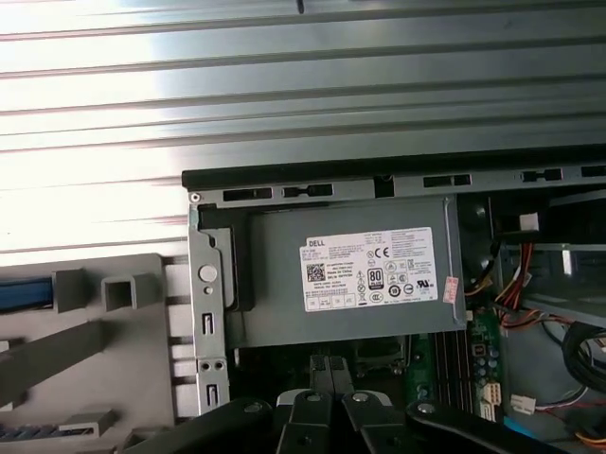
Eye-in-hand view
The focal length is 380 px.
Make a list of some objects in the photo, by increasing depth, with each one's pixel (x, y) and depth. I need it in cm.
gray power supply unit: [337, 266]; 21.6 cm
blue plastic part: [38, 292]; 31.3 cm
green circuit board: [484, 328]; 35.6 cm

